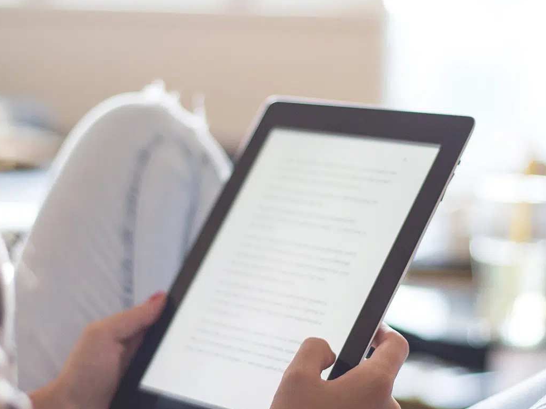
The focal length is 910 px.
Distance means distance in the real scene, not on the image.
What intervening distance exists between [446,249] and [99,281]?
181cm

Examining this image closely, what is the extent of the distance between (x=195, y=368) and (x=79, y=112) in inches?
87.4

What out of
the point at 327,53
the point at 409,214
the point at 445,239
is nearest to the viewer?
the point at 409,214

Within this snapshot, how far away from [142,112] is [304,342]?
448mm

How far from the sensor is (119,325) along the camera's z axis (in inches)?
32.2

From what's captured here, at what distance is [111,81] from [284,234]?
2.21 metres

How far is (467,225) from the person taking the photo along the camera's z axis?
319 centimetres

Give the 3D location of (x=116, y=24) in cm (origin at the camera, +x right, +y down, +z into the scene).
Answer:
(-51, -58, 290)

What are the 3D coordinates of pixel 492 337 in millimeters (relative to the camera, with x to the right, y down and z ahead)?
(369, 225, 1577)

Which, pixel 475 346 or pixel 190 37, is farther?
pixel 190 37

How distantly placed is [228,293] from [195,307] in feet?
0.12

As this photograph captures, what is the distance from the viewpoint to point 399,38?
11.5 feet

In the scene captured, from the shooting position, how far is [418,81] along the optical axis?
3546 millimetres

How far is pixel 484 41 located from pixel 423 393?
8.02 ft

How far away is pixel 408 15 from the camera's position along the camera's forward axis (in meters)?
3.50

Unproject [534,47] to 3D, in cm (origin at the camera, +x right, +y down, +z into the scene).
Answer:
(103, -62, 367)

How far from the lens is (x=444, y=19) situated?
3547mm

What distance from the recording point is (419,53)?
353cm

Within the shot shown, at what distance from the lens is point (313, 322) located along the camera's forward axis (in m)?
0.74

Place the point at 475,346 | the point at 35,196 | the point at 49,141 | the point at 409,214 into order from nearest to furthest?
the point at 409,214 → the point at 475,346 → the point at 35,196 → the point at 49,141

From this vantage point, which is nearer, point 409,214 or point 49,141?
point 409,214

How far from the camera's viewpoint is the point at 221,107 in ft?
10.1

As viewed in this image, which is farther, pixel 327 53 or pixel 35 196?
pixel 327 53
